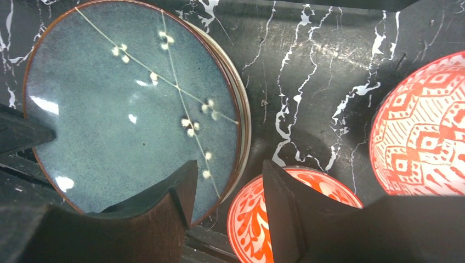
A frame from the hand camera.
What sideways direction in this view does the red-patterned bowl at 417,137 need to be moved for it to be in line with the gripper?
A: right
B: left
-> B
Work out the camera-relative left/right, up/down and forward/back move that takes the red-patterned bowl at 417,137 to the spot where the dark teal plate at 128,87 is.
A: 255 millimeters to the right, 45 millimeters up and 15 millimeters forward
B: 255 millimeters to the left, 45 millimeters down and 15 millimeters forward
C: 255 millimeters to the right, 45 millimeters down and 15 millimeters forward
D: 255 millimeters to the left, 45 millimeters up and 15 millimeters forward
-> D
